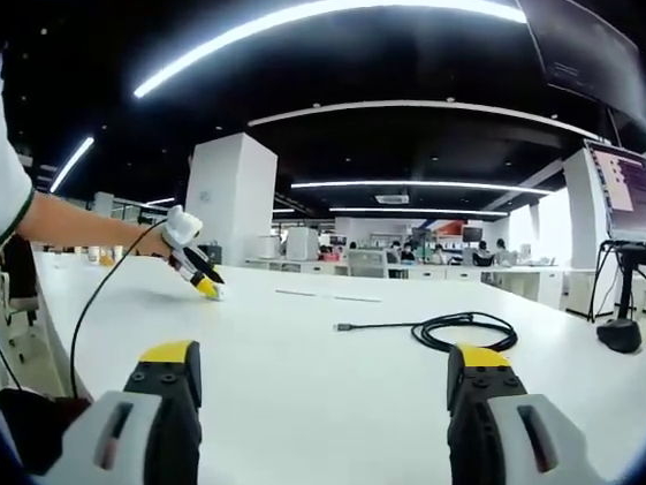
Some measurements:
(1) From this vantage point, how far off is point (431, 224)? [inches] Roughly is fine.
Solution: about 225 in
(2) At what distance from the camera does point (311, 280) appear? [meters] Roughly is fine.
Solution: about 1.00 m
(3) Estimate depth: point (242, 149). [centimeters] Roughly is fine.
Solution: about 329 cm
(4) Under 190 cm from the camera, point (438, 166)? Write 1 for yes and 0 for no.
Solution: 0
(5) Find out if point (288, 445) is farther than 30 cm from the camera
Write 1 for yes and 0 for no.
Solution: 0
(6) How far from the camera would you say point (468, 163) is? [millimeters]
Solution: about 3894 mm
